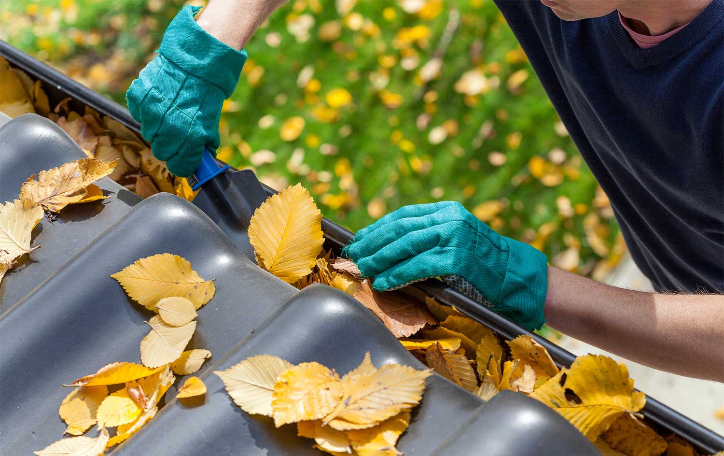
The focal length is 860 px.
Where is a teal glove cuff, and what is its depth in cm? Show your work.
Pixel: (201, 52)
Edge pixels: (169, 24), (237, 82)
Apparent size = √((237 - 169)² + (82 - 24)²) = 89 px
Real size ≈ 9.9 cm
Distance from the camera = focal length × real size / apparent size = 860 × 9.9 / 89 = 95.7 cm
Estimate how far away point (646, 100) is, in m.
0.98
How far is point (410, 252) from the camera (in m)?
0.84
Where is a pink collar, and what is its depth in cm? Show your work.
Pixel: (647, 37)
Edge pixels: (621, 24), (690, 23)
Apparent size = √((690 - 621)² + (24 - 23)²) = 69 px
Real size ≈ 7.6 cm
Distance from the camera = focal length × real size / apparent size = 860 × 7.6 / 69 = 94.7 cm
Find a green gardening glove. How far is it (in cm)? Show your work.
Pixel: (454, 259)
Edge pixels: (359, 231), (546, 286)
Apparent size = √((546 - 359)² + (286 - 231)²) = 195 px
Real size ≈ 19.6 cm
Distance from the camera = focal length × real size / apparent size = 860 × 19.6 / 195 = 86.4 cm
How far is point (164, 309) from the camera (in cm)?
76.8
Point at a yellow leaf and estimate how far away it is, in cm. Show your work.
Pixel: (592, 393)
Edge pixels: (530, 395), (643, 393)
Apparent size = √((643 - 530)² + (395 - 393)²) = 113 px
Real size ≈ 9.5 cm
Distance from the camera = focal length × real size / apparent size = 860 × 9.5 / 113 = 72.3 cm
